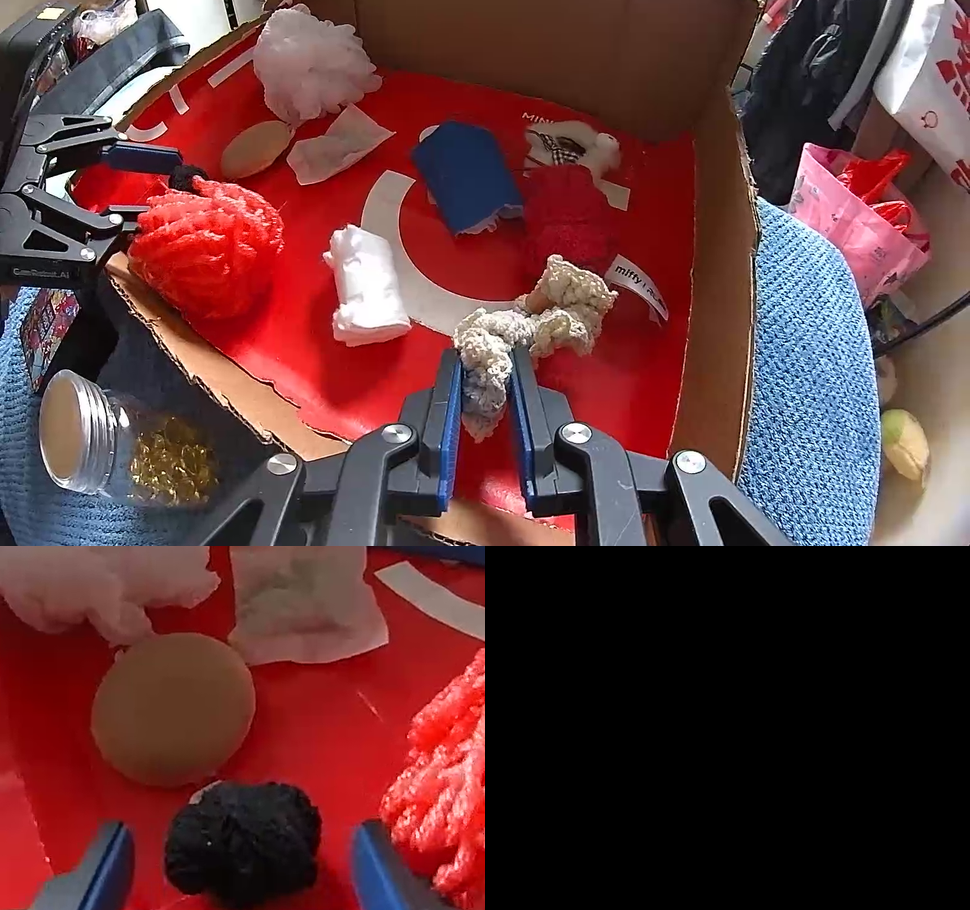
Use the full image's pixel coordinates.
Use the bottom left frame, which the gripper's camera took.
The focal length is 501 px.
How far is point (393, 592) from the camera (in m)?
0.195
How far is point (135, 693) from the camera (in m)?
0.166
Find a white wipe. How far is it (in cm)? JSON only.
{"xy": [302, 600], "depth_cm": 18.2}
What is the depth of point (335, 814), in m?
0.148
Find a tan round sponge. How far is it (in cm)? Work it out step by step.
Position in the image: (172, 710)
Edge pixels: (139, 783), (207, 635)
Size in pixels = sqrt((207 - 139)^2 + (783 - 635)^2) = 163 px
True size ≈ 5.6 cm
Distance = focal length * true size / size in pixels = 501 * 5.6 / 163 = 17.2 cm
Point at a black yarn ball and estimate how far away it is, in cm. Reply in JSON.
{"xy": [241, 852], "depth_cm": 11.4}
